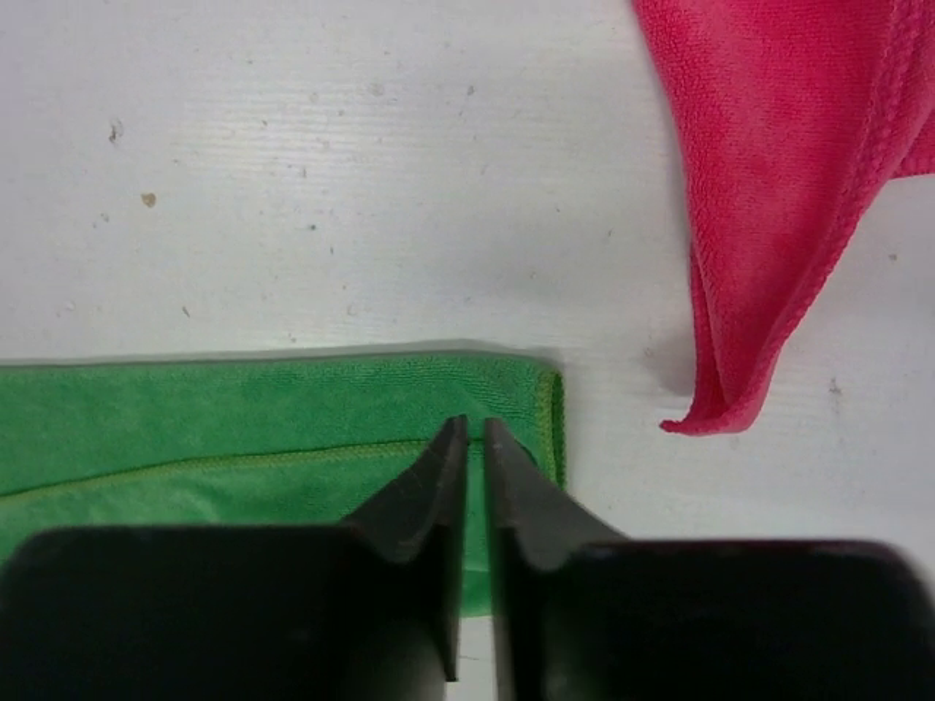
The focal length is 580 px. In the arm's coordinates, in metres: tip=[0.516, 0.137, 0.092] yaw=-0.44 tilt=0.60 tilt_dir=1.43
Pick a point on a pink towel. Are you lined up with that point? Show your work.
Pink towel: at (804, 98)
Where the gripper would land, going straight down: (515, 347)
Gap right in the picture ~ 0.084 m
Gap up in the picture ~ 0.084 m
Picture right, in the arm's axes = (cos(yaw), sin(yaw)) = (cos(-0.44), sin(-0.44)) = (0.905, -0.426)
Picture up, in the arm's axes = (-sin(yaw), cos(yaw)) = (0.426, 0.905)
Move = gap right * picture right + gap up * picture up = 0.084 * (0.905, -0.426) + 0.084 * (0.426, 0.905) = (0.112, 0.040) m
Target = tip + move = (0.516, 0.137) + (0.112, 0.040) = (0.628, 0.177) m
Length of the move = sqrt(0.112**2 + 0.040**2) = 0.119 m
Lined up (within 0.02 m)? 0.119 >= 0.02, so no
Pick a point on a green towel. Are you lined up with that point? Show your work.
Green towel: at (260, 441)
Where the gripper would land, going straight down: (515, 347)
Gap right in the picture ~ -0.113 m
Gap up in the picture ~ -0.051 m
Picture right, in the arm's axes = (cos(yaw), sin(yaw)) = (cos(-0.44), sin(-0.44)) = (0.905, -0.426)
Picture up, in the arm's axes = (-sin(yaw), cos(yaw)) = (0.426, 0.905)
Move = gap right * picture right + gap up * picture up = -0.113 * (0.905, -0.426) + (-0.051) * (0.426, 0.905) = (-0.124, 0.002) m
Target = tip + move = (0.516, 0.137) + (-0.124, 0.002) = (0.392, 0.139) m
Length of the move = sqrt((-0.124)**2 + 0.002**2) = 0.124 m
Lined up (within 0.02 m)? 0.124 >= 0.02, so no
